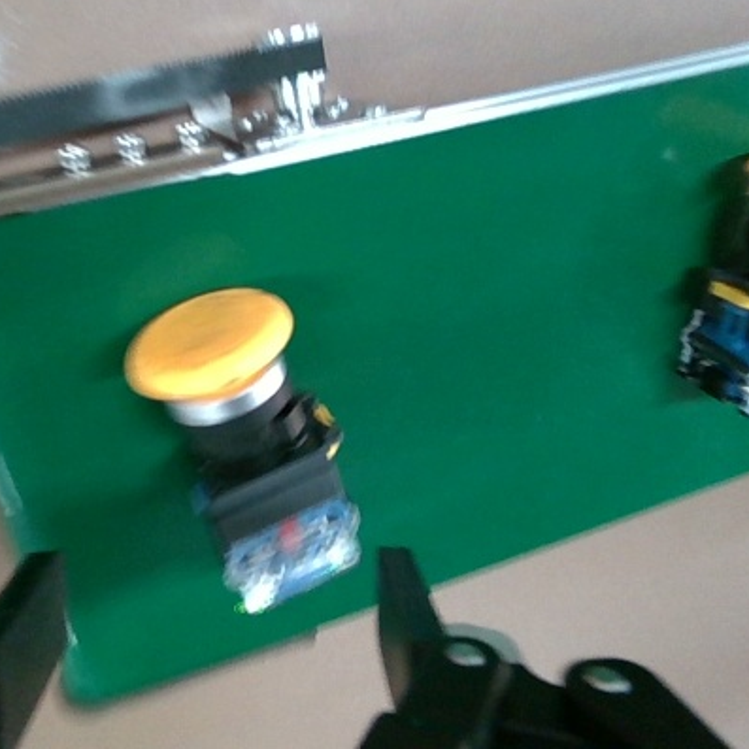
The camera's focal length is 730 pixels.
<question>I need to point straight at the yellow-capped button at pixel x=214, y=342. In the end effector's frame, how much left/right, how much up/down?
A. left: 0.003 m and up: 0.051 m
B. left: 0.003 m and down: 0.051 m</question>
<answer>A</answer>
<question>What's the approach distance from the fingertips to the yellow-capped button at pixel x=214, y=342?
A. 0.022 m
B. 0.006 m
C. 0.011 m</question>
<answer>A</answer>
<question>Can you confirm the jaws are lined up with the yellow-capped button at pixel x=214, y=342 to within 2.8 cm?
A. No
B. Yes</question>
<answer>A</answer>
